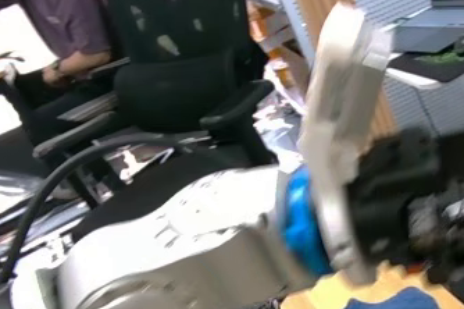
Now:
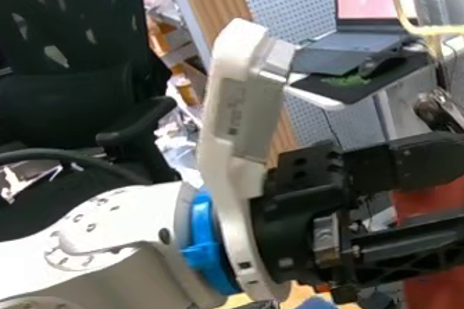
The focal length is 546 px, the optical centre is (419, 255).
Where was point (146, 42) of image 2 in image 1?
[247, 28]
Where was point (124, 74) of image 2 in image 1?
[227, 59]
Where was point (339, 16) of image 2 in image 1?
out of view
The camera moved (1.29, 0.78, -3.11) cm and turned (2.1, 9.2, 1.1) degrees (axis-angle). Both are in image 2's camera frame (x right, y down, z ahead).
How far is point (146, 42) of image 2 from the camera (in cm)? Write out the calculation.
Match in image 1: (247, 28)
Lens distortion: small
Corrected for the turn = (247, 28) rotated by (-2.1, -9.2, -1.1) degrees = (144, 41)
Parallax in x = 144 − 146 = -2 px, too small to triangulate
Estimated depth ≈ 140.1 cm
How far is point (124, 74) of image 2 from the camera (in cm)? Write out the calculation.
Match in image 1: (227, 59)
Lens distortion: small
Corrected for the turn = (227, 59) rotated by (-2.1, -9.2, -1.1) degrees = (121, 73)
Parallax in x = 121 − 124 = -3 px, too small to triangulate
Estimated depth ≈ 134.2 cm
